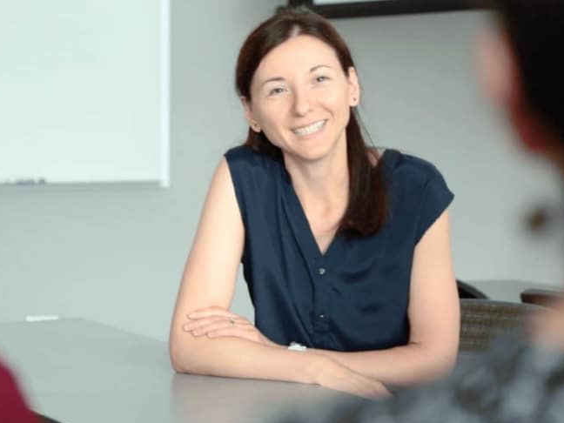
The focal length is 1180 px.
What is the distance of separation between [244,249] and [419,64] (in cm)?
261

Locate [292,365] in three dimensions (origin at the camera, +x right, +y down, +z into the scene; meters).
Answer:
(0.02, 0.30, 2.26)

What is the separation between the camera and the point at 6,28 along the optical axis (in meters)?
4.25

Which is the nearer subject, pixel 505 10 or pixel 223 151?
pixel 505 10

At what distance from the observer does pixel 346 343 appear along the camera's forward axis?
270 centimetres

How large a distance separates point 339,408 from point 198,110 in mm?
4247

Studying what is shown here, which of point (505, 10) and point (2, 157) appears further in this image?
point (2, 157)

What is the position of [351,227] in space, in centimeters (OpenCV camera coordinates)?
(16, 4, 273)

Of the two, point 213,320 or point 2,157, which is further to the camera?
point 2,157

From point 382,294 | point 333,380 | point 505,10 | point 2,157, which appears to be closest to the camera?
point 505,10

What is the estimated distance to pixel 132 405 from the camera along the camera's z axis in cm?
204

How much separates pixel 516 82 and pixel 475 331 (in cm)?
232

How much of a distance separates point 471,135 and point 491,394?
468 centimetres

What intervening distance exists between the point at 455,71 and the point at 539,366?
4662mm

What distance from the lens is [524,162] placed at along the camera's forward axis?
26.6 inches

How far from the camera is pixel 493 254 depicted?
5330 mm

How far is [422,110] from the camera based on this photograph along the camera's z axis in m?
5.27

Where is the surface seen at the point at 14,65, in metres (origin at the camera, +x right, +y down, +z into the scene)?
(-0.98, -0.54, 4.30)

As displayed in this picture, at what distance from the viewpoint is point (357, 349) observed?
2.70m

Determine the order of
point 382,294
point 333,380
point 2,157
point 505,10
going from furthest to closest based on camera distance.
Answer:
point 2,157 → point 382,294 → point 333,380 → point 505,10

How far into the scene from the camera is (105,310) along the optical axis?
4.79m

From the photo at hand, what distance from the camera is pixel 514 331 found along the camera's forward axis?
0.73 meters

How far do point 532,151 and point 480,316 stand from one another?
2290mm
